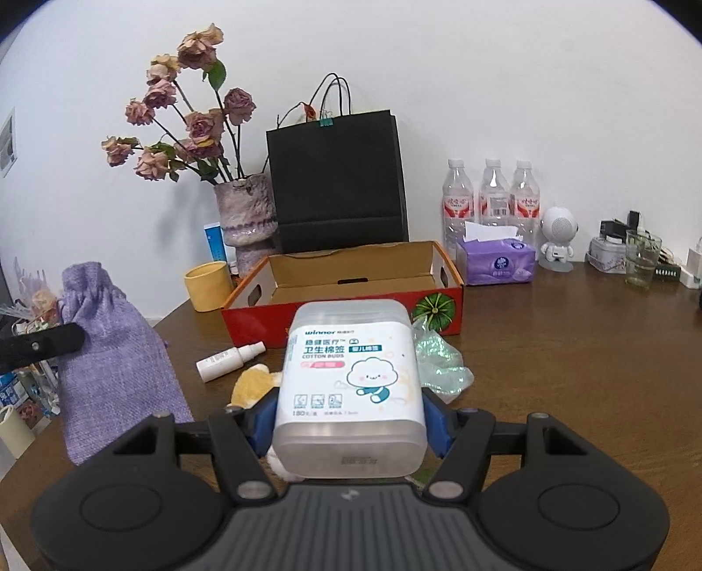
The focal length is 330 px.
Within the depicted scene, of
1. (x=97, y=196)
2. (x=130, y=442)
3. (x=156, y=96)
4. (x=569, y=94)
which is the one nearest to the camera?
(x=130, y=442)

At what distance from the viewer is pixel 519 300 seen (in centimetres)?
49.6

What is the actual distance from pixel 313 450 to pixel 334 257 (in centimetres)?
54.2

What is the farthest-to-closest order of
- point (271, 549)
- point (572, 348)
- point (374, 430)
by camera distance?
point (572, 348) → point (374, 430) → point (271, 549)

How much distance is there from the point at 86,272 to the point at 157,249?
860mm

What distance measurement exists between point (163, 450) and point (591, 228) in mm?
840

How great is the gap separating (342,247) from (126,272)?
0.882 m

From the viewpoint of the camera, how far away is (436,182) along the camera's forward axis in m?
0.647

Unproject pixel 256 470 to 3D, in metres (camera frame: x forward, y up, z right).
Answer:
(0.063, -0.033, -0.021)

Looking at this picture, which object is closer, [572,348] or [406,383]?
[406,383]

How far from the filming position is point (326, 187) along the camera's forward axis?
1.935ft

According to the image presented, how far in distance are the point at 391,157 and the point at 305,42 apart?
0.378 metres

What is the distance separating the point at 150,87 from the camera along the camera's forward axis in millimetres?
400

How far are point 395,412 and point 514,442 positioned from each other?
1.72 inches

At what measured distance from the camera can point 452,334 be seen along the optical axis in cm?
43.1

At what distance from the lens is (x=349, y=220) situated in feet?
1.998

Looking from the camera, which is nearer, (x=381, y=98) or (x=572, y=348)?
(x=572, y=348)

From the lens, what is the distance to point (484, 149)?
58.4 centimetres

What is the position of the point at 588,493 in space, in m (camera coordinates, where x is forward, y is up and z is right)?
(0.045, -0.035, 0.047)

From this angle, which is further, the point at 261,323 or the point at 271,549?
the point at 261,323

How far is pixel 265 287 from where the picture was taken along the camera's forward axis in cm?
59.8

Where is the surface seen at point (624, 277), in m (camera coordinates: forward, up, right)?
(0.524, 0.088, 0.598)

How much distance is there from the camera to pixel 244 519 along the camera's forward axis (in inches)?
1.83
